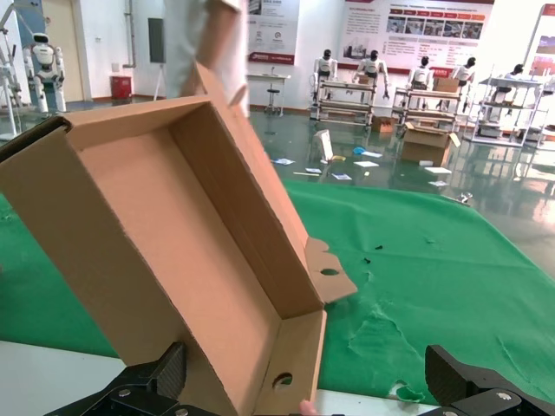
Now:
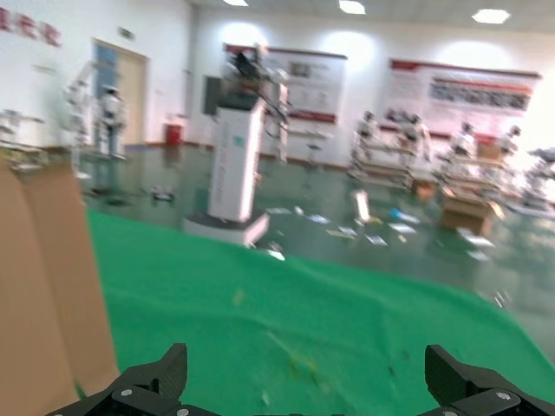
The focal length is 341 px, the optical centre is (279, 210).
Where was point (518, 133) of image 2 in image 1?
[473, 63]
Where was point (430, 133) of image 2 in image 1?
[389, 68]
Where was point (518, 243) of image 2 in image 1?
[472, 170]
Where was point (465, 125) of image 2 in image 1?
[422, 58]
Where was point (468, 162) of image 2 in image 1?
[426, 96]
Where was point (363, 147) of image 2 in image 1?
[322, 87]
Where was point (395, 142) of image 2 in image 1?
[354, 80]
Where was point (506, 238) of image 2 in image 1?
[462, 167]
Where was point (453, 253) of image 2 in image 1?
[414, 184]
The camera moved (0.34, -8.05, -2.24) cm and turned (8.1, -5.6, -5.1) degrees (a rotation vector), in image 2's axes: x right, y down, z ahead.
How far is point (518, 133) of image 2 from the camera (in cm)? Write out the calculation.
In image 1: (473, 63)
Lens distortion: small
With the camera's turn undone = (473, 63) rotated by (-8.1, 5.6, 5.1) degrees = (520, 129)
Parallax in y = 129 - 133 = -4 px, too small to triangulate
Estimated depth ≈ 612.6 cm
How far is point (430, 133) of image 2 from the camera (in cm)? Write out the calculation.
In image 1: (389, 68)
Lens distortion: small
With the camera's turn undone = (389, 68) rotated by (-8.1, 5.6, 5.1) degrees = (431, 129)
Parallax in y = 129 - 133 = -4 px, too small to triangulate
Estimated depth ≈ 641.2 cm
